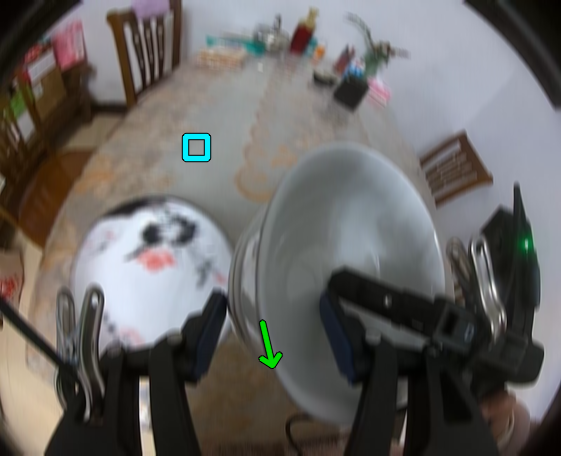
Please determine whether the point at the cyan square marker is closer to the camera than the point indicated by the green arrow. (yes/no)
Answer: no
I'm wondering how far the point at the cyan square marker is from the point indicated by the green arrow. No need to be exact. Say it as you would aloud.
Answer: three hundred thirty-two millimetres
